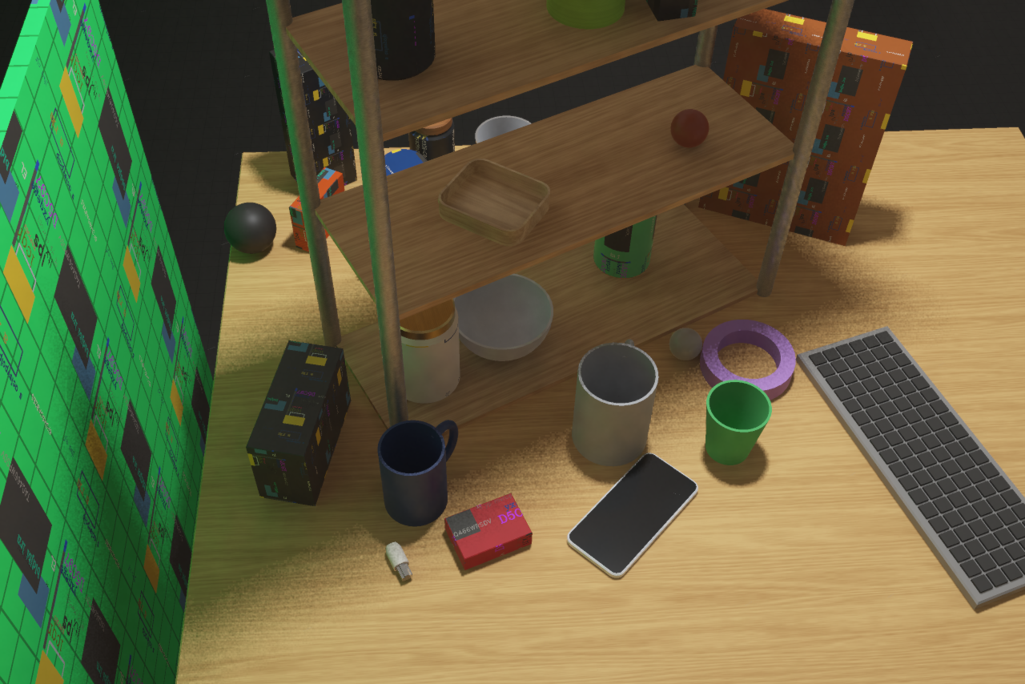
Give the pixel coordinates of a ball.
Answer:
(685,344)

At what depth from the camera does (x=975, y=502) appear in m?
1.237

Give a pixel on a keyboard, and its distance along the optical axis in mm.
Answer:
(926,460), 1271 mm

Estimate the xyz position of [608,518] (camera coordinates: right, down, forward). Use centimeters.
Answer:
(10.5, 19.2, 122.6)

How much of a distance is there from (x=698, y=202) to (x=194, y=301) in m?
1.299

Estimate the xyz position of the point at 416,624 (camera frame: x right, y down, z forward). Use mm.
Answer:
(-99, 288, 1151)

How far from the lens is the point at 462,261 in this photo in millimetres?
1157

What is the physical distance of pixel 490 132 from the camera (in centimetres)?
156.4

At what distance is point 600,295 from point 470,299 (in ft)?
0.566

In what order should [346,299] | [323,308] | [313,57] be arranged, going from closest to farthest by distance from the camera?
[313,57]
[323,308]
[346,299]

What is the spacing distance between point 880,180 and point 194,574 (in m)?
1.063

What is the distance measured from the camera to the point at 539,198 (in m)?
1.216

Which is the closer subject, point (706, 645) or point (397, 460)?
point (706, 645)

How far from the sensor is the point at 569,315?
4.643 ft

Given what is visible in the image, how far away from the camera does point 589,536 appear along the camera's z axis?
1.212 metres

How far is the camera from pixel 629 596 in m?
1.176

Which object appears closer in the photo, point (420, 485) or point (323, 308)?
point (420, 485)

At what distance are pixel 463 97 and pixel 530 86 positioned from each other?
2.44 inches

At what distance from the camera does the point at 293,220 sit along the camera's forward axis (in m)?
1.455
